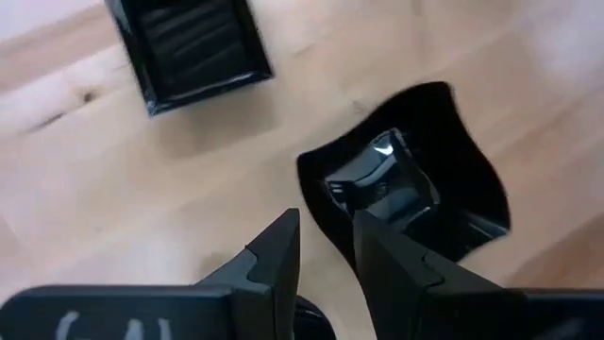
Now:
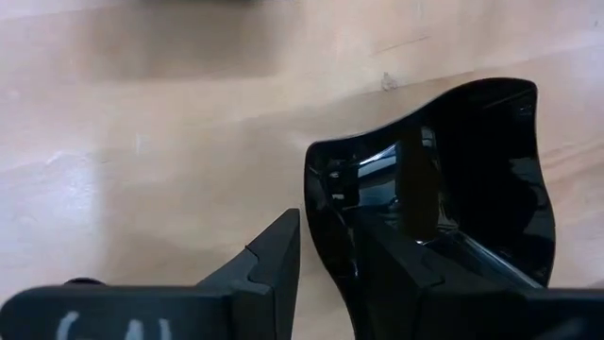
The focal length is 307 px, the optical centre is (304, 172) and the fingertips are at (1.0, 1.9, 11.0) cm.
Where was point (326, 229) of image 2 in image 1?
[337, 225]
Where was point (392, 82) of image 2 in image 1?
[360, 106]
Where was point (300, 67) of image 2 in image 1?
[293, 115]
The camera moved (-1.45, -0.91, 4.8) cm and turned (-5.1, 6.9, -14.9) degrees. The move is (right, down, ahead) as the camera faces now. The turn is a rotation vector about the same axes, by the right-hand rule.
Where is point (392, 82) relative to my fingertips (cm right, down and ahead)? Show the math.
Same point in image 1: (360, 106)
Lens distortion: small
Corrected for the turn = (360, 106) rotated by (5.1, -6.9, 14.9) degrees = (342, 91)
Disparity in x = 342 - 392 = -50 px
Pixels from centre = 342 - 304 = 38 px
Depth = (focal length * move right - pixels from centre * move ahead) / disparity = (307 * (-1.45) - 38 * 4.8) / (-50) = (-445.15 - 182.4) / (-50) = -627.55 / (-50) = 12.6 cm
Right of the camera = (x - centre x) * depth / focal length = (392 - 304) * 12.6 / 307 = 3.6 cm
Down from the camera = (y - centre y) * depth / focal length = (82 - 172) * 12.6 / 307 = -3.7 cm
Offset = (right, down, depth) - fingertips = (3.6, -3.7, 12.6) - (1.0, 1.9, 11.0) = (2.6, -5.6, 1.6) cm
Is that point where the fingertips would close? no
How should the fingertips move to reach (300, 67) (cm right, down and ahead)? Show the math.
Same point in image 1: (293, 115)
Lens distortion: small
Corrected for the turn = (293, 115) rotated by (5.1, -6.9, 14.9) degrees = (275, 80)
Disparity in x = 275 - 300 = -25 px
Pixels from centre = 275 - 304 = -29 px
Depth = (focal length * move right - pixels from centre * move ahead) / disparity = (307 * (-1.45) - (-29) * 4.8) / (-25) = (-445.15 - (-139.2)) / (-25) = -305.95 / (-25) = 12.2 cm
Right of the camera = (x - centre x) * depth / focal length = (300 - 304) * 12.2 / 307 = -0.2 cm
Down from the camera = (y - centre y) * depth / focal length = (67 - 172) * 12.2 / 307 = -4.2 cm
Offset = (right, down, depth) - fingertips = (-0.2, -4.2, 12.2) - (1.0, 1.9, 11.0) = (-1.2, -6.1, 1.2) cm
Is that point where the fingertips would close? no
